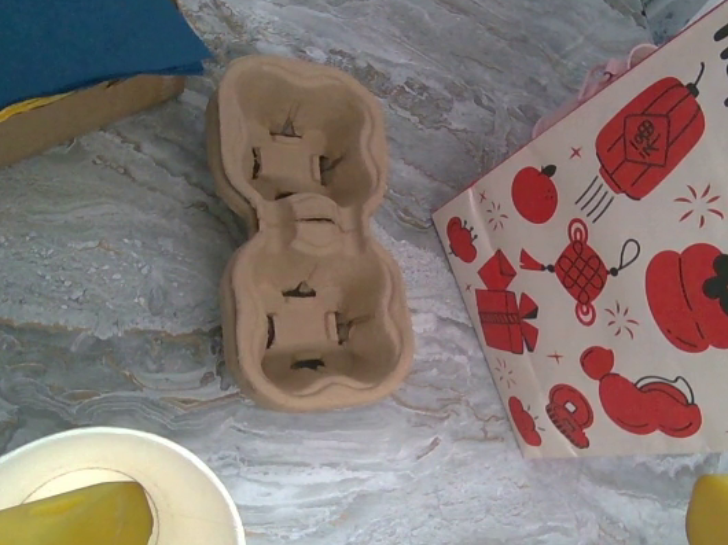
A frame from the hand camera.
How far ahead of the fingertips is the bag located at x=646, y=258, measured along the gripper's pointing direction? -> 20.5 centimetres
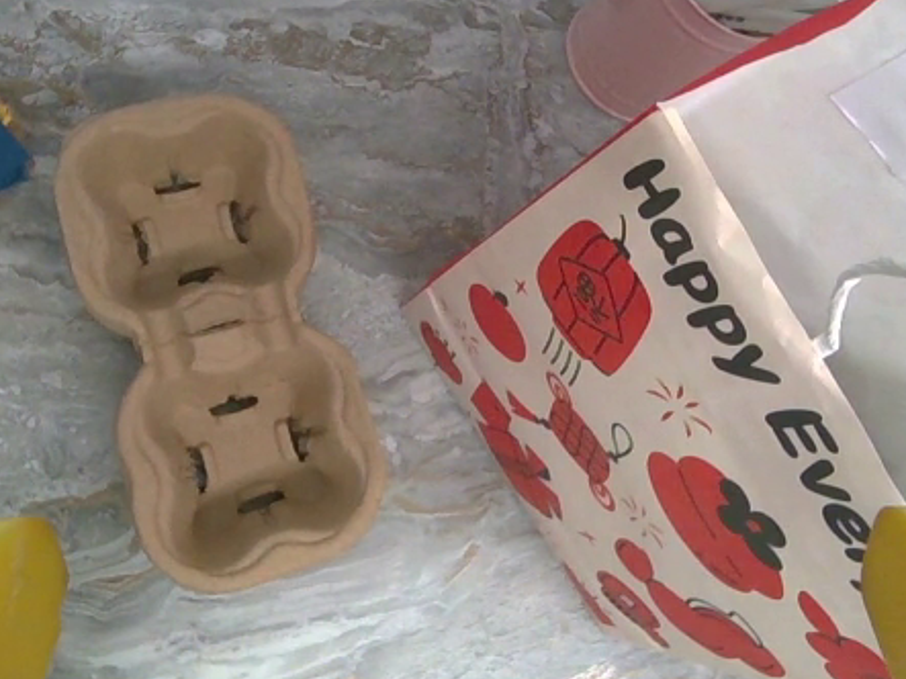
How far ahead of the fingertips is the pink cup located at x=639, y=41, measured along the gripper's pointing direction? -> 40.0 centimetres
